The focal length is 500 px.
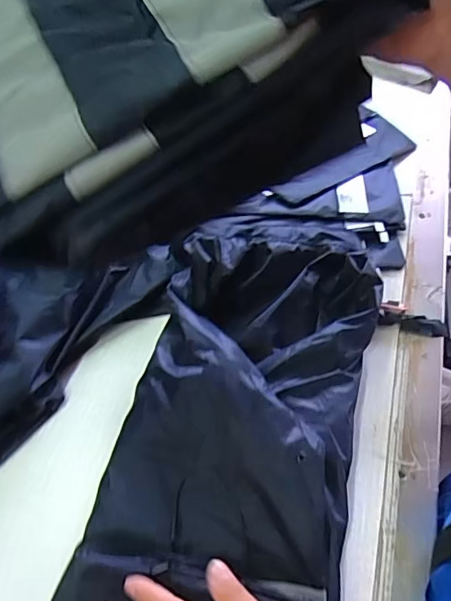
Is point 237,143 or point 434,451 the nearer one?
point 237,143

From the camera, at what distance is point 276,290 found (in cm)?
56.8

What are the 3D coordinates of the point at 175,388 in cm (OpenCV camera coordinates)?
(-4.4, 8.1, 45.5)

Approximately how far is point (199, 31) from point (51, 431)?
38.7 centimetres

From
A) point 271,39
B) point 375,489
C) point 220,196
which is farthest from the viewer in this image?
point 375,489

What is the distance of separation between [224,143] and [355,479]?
337mm

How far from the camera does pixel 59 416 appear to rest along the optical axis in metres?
0.50

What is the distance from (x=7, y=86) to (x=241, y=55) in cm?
12.5

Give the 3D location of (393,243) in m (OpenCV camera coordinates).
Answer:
(0.221, -0.073, 0.650)

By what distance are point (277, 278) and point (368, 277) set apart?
0.10m

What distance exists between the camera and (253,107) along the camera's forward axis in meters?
0.26

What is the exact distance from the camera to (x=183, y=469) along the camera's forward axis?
1.382ft

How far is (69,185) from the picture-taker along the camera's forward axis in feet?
0.82

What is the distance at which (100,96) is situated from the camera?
0.26m

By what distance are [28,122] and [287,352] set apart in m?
0.32

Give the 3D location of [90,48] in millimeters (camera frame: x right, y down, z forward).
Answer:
(-70, -131, 269)

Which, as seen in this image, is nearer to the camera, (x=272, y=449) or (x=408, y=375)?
(x=272, y=449)

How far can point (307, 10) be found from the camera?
0.830 feet

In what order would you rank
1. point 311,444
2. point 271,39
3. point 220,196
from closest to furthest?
point 271,39 < point 220,196 < point 311,444

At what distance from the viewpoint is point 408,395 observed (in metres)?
0.52

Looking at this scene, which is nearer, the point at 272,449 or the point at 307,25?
the point at 307,25

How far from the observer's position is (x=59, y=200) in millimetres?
249

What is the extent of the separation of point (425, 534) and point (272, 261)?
1.023ft
